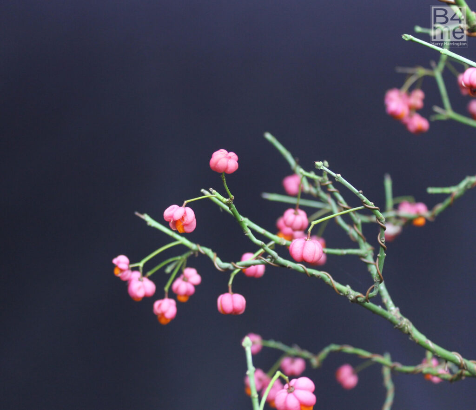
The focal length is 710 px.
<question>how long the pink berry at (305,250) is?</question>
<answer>1.2 centimetres</answer>
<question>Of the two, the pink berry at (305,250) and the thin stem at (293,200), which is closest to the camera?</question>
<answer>The pink berry</answer>
